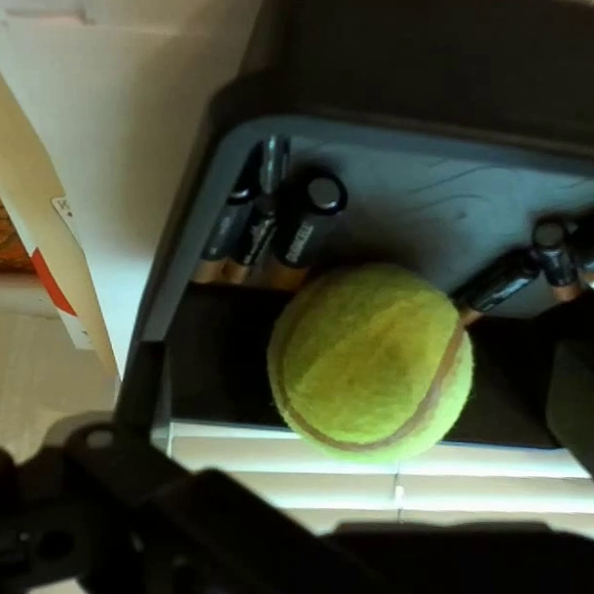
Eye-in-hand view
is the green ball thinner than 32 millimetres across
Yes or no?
no
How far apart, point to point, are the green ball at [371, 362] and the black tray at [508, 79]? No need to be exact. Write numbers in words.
one hundred six millimetres
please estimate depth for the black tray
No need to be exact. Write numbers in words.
one hundred fourteen millimetres
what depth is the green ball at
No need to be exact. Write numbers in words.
two hundred four millimetres
